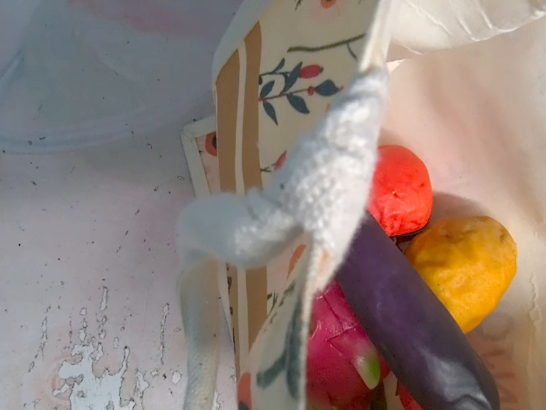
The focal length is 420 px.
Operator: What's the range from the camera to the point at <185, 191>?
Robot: 0.355 m
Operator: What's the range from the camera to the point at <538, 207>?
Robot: 0.242 m
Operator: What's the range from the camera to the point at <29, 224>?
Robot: 0.324 m
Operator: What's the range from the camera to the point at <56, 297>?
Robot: 0.317 m
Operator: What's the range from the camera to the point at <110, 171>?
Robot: 0.346 m
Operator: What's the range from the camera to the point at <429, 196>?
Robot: 0.277 m
